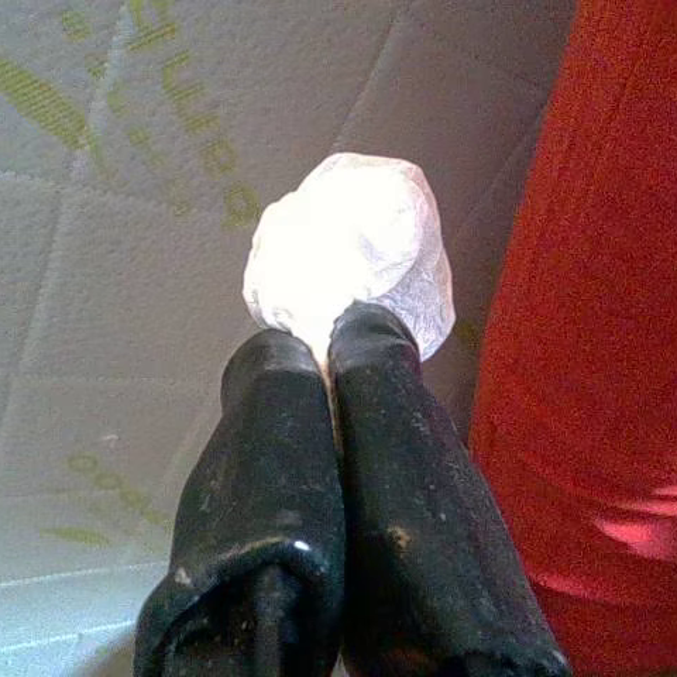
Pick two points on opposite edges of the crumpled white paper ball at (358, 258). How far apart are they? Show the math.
True span ≈ 3.8 cm
Edges: (244, 270), (445, 250)
Span in the image = √((445 − 244)² + (270 − 250)²) = 202 px
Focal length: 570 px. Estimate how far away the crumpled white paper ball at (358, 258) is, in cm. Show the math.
Distance = focal length × true span ÷ span in the image = 570 × 3.8 ÷ 202 = 10.7 cm
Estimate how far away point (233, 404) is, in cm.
7.1
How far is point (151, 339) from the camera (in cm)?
27.8
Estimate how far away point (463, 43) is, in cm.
22.5
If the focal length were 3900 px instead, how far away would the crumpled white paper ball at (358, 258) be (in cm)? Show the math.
Distance = focal length × true span ÷ span in the image = 3900 × 3.8 ÷ 202 = 73.4 cm
